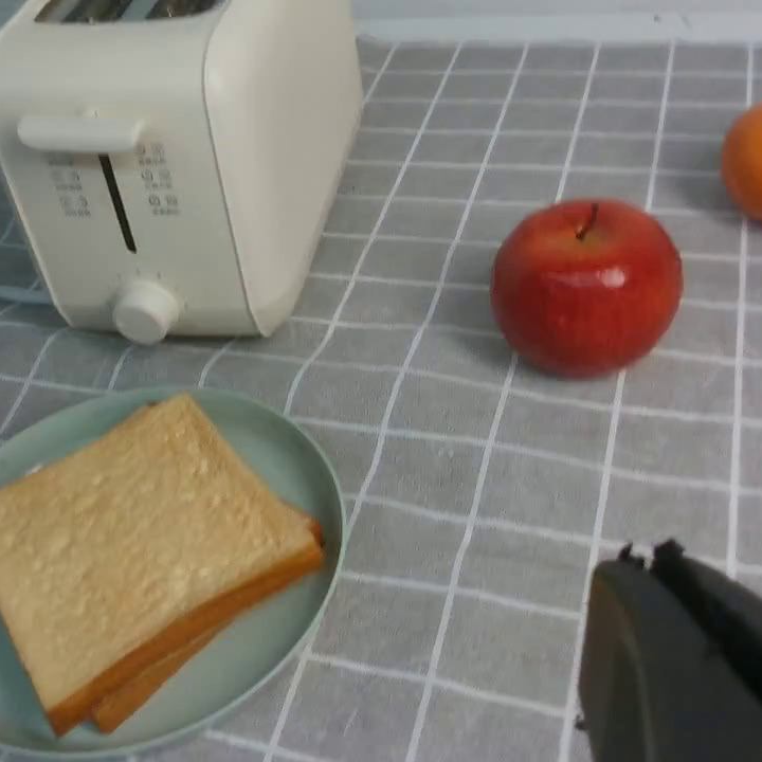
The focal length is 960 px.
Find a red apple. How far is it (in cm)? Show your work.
Pixel: (587, 273)
Edge pixels: (586, 199), (586, 377)
Size in the image = 377 − 199 = 178 px
True size ≈ 7.8 cm
Depth = focal length × true size ÷ size in the image = 960 × 7.8 ÷ 178 = 42.1 cm
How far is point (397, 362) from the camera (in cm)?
46.5
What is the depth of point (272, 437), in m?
0.436
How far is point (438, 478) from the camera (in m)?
0.414
